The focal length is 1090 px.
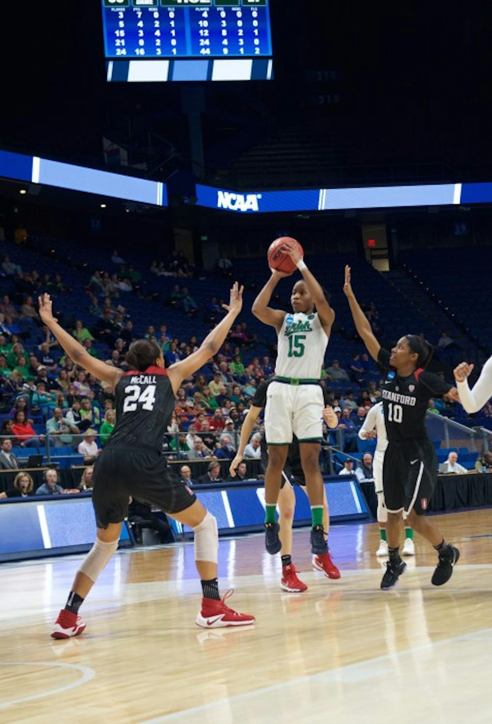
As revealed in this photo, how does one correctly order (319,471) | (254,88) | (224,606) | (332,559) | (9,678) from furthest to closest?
(254,88) > (332,559) > (319,471) > (224,606) > (9,678)

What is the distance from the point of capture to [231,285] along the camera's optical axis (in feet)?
112

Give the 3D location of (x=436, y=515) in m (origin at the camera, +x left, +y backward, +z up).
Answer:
(-3.46, -19.78, -2.79)

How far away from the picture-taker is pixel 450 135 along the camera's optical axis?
39406mm

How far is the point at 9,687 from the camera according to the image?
5000 millimetres

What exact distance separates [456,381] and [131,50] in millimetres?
24099

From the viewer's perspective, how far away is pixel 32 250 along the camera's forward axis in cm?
2961

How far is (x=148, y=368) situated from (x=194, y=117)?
92.0ft

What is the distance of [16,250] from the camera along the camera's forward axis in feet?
92.4

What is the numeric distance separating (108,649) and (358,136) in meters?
34.2

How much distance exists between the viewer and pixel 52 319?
6.94m

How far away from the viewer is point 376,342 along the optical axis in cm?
829

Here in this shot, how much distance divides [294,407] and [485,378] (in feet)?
6.98

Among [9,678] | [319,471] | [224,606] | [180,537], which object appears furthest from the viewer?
[180,537]

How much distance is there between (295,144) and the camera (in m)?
37.3

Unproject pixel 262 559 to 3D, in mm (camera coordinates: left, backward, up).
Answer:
(-176, -11703, -2122)

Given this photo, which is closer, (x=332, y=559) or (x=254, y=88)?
(x=332, y=559)

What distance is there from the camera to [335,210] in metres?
34.8

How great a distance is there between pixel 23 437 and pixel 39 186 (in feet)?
43.7

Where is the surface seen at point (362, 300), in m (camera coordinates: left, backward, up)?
(-3.84, -35.72, 2.01)

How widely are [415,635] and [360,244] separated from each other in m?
34.5

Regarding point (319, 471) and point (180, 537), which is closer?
point (319, 471)
